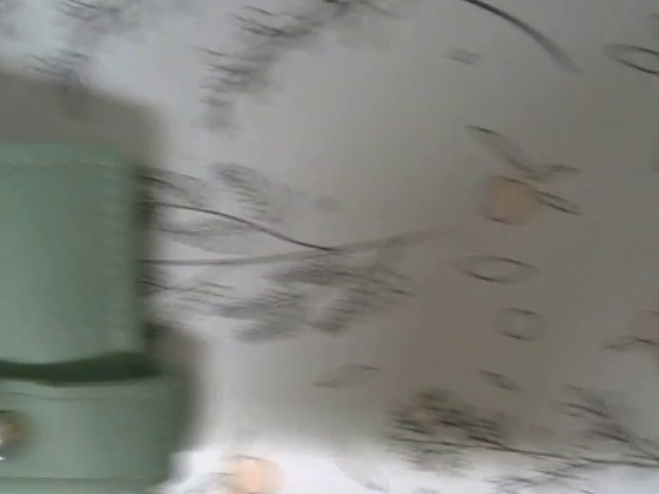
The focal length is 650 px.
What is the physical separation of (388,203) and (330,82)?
24 mm

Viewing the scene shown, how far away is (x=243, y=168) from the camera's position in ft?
0.400

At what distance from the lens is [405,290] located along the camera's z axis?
0.122 meters

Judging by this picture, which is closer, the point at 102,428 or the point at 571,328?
the point at 102,428

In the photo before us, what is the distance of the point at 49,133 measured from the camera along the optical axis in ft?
0.408

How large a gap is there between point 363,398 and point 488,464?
27 mm

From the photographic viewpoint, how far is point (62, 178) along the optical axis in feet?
0.343

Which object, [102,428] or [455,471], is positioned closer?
[102,428]

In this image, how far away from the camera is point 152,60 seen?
121 mm

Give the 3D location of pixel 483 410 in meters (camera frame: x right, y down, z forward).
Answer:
(0.029, 0.031, 0.124)

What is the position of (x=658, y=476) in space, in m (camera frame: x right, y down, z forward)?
(0.062, 0.043, 0.123)

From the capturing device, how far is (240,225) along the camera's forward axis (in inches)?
4.87

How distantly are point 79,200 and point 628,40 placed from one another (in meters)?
0.094

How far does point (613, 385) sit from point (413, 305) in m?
0.039

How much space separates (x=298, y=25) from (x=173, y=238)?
0.149 feet

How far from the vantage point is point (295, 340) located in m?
0.126

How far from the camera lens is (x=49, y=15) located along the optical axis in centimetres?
12.2

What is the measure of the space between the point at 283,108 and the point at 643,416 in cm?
8.7

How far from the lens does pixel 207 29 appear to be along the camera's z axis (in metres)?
0.119

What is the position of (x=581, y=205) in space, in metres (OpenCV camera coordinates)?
(0.044, -0.007, 0.117)
